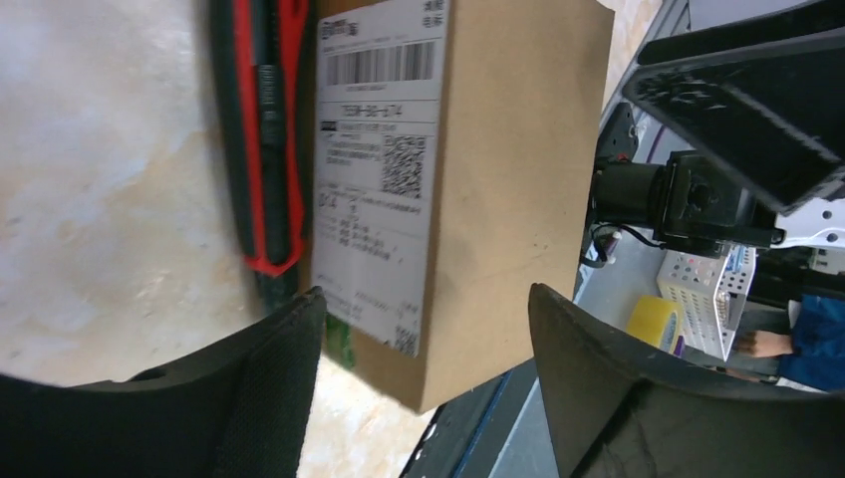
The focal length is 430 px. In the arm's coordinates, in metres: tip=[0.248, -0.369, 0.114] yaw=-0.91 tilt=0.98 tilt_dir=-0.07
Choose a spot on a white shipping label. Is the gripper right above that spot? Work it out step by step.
White shipping label: pixel (383, 40)
Where the gripper would land: (380, 278)
Offset right in the image ≈ 0.007 m
Offset up in the image ≈ 0.088 m
Image right, in the arm's axes = (cos(yaw), sin(yaw)) = (cos(-0.91), sin(-0.91)) = (0.614, -0.790)
Image up, in the arm's axes = (-sin(yaw), cos(yaw)) = (0.790, 0.614)
Move = offset right × image right + offset up × image up = 0.007 × (0.614, -0.790) + 0.088 × (0.790, 0.614) = (0.074, 0.049) m
New position = tip + move = (0.248, -0.369) + (0.074, 0.049) = (0.322, -0.320) m
Distance to move = √(0.074² + 0.049²) = 0.089 m
Lined up (within 0.02 m)? 0.089 ≥ 0.02, so no
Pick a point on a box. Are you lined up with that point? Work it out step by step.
Box: pixel (488, 189)
Where the gripper would land: (380, 278)
Offset right in the image ≈ 0.033 m
Offset up in the image ≈ 0.034 m
Image right, in the arm's axes = (cos(yaw), sin(yaw)) = (cos(-0.91), sin(-0.91)) = (0.614, -0.790)
Image up, in the arm's axes = (-sin(yaw), cos(yaw)) = (0.790, 0.614)
Move = offset right × image right + offset up × image up = 0.033 × (0.614, -0.790) + 0.034 × (0.790, 0.614) = (0.047, -0.005) m
New position = tip + move = (0.248, -0.369) + (0.047, -0.005) = (0.295, -0.374) m
Distance to move = √(0.047² + (-0.005)²) = 0.047 m
Lined up (within 0.02 m)? 0.047 ≥ 0.02, so no
